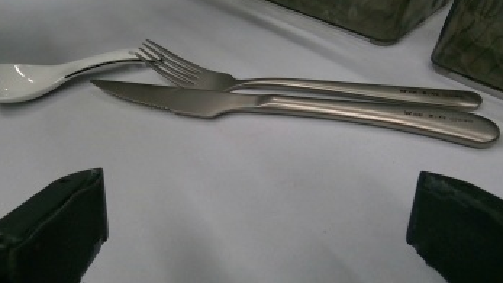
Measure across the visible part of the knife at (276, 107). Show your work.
True span: about 21.7 cm
Edge pixels: (102, 88), (499, 132)
Span in the image = sqrt((499 - 102)^2 + (132 - 88)^2) = 399 px
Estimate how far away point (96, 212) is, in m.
0.077
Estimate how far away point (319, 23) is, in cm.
22.7
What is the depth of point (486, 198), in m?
0.063
